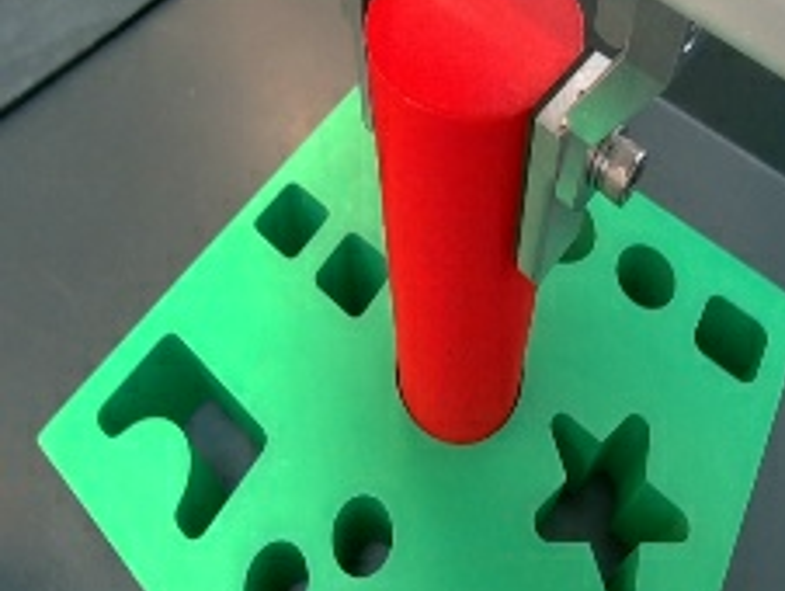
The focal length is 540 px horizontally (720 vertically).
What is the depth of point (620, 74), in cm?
10.5
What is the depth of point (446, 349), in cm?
16.6
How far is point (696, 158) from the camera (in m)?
0.344
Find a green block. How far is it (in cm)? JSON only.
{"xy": [658, 363], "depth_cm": 22.6}
